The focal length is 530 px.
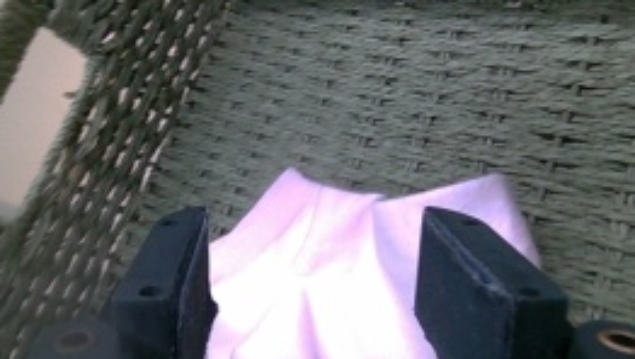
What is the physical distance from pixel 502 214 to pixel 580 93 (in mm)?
74

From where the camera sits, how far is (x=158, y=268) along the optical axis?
0.079m

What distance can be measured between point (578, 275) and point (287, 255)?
0.108 metres

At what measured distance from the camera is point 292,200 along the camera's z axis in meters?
0.233

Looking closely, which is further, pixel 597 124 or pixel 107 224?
pixel 107 224

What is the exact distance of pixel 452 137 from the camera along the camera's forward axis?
224mm

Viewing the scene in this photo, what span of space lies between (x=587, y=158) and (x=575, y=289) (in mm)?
48

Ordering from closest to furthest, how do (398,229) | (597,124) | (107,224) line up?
(398,229), (597,124), (107,224)

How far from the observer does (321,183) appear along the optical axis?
0.783 feet

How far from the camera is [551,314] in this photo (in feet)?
0.236

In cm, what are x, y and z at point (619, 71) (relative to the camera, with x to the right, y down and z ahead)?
(11.0, -3.9, 20.7)

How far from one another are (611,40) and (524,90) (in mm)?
35

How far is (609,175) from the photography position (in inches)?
7.65

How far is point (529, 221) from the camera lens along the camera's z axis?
0.198 metres

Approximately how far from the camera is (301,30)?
276mm

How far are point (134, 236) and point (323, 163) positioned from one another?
109mm

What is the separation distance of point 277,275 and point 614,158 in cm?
13.3

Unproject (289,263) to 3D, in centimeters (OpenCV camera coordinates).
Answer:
(-1.2, 3.6, 22.1)

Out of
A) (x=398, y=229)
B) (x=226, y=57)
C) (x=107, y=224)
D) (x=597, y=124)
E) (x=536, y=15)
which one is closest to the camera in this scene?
(x=398, y=229)

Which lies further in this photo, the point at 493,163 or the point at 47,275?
the point at 47,275

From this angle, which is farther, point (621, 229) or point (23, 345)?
point (23, 345)

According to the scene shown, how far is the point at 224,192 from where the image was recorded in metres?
0.257

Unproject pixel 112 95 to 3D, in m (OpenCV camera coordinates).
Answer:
(-0.097, -0.040, 0.244)
